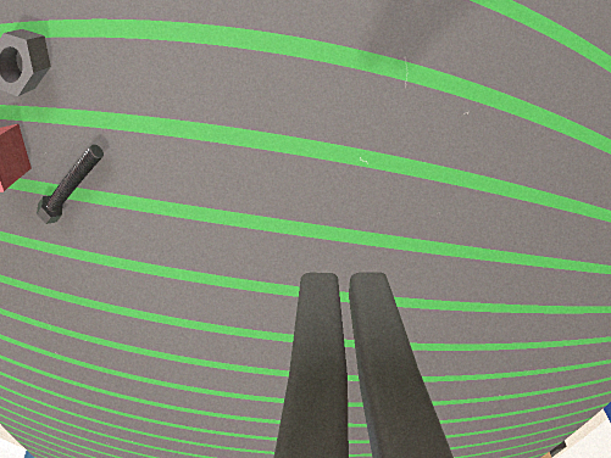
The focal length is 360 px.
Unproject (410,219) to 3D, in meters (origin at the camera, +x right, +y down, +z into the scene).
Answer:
(0.063, -0.005, 0.212)

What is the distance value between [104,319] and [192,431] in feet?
0.680

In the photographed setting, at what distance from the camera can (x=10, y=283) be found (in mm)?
242

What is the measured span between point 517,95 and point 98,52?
227 millimetres

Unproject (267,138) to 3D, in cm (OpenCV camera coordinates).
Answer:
(-2.0, -4.7, 18.2)

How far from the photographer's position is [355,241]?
0.721 ft

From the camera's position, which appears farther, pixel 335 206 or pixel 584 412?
pixel 584 412

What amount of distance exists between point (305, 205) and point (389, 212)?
5.0 cm

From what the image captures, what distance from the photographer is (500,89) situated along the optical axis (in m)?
0.166

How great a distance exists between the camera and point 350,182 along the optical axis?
0.646 ft

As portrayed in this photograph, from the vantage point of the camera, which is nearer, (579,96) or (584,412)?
(579,96)

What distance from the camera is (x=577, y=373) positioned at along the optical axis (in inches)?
13.90

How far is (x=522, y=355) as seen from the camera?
0.307 m

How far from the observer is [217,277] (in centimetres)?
23.4

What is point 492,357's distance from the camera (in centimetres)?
30.3

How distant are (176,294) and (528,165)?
0.819ft
